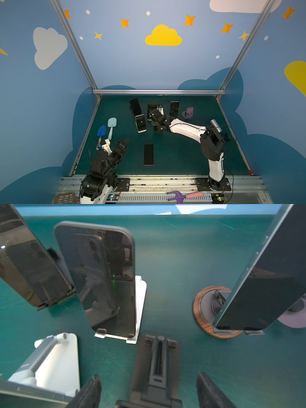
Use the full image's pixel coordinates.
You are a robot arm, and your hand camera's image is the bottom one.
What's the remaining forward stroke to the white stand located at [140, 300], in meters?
Around 0.155m
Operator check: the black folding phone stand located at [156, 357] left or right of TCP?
Right
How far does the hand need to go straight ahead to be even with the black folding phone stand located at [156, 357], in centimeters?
Around 5.7cm
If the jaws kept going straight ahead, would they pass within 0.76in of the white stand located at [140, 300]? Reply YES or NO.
YES
